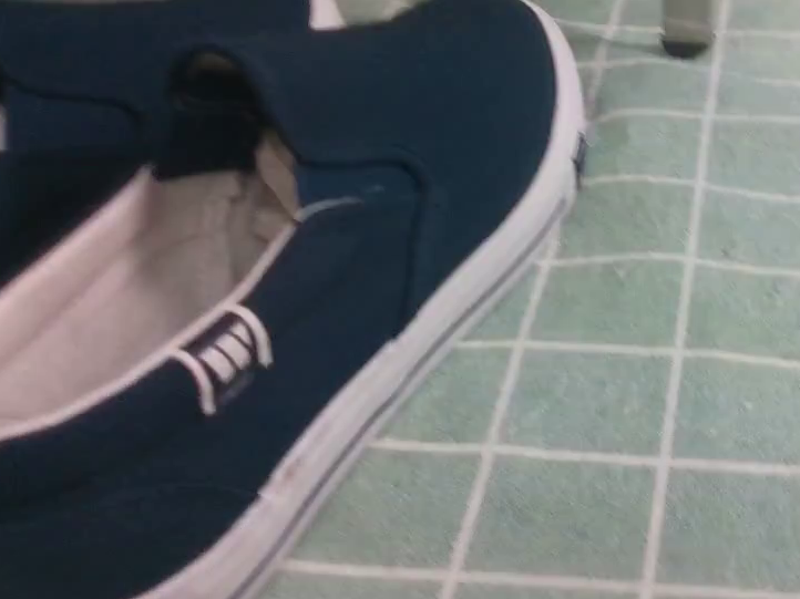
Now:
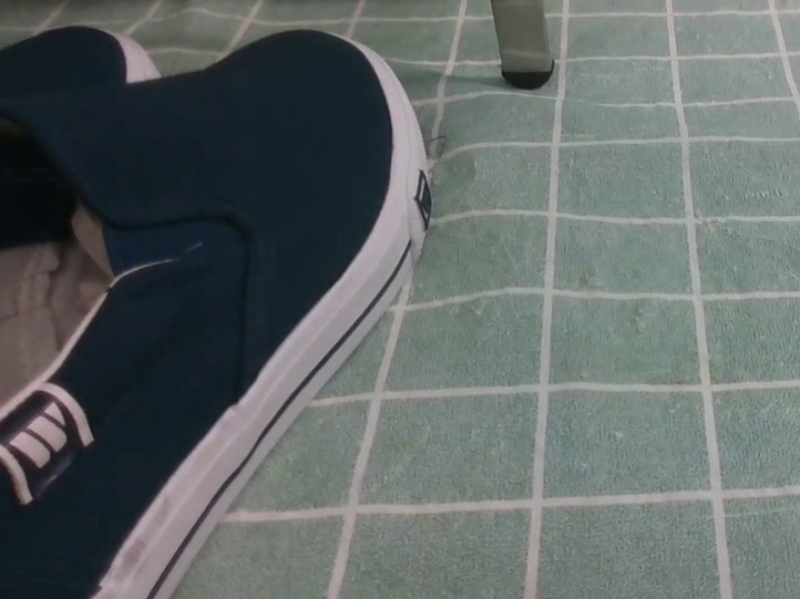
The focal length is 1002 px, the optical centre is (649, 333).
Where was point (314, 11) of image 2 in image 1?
out of view
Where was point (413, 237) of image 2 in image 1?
[566, 195]
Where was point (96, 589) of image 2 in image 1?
[257, 498]
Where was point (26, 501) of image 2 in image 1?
[208, 411]
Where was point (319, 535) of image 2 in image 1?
[459, 469]
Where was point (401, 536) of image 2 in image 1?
[535, 477]
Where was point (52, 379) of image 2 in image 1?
[241, 301]
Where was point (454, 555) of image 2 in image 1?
[584, 501]
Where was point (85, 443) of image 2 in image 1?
[265, 363]
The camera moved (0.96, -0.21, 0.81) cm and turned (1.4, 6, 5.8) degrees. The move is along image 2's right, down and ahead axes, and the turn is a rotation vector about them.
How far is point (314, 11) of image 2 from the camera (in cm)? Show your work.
Match in image 1: out of view, so can't triangulate
Depth ≈ 48.4 cm
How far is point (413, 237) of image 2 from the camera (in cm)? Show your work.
Match in image 1: (566, 195)
Lens distortion: small
Corrected for the turn = (566, 195) rotated by (-1.4, -6, -5.8) degrees = (447, 233)
Disparity in x = 447 - 413 = 34 px
Pixels from centre = 447 - 649 = -202 px
Depth = (focal length * move right - pixels from centre * move ahead) / disparity = (1002 * 0.96 - (-202) * 0.81) / 34 = (961.92 - (-163.62)) / 34 = 1125.54 / 34 = 33.1 cm
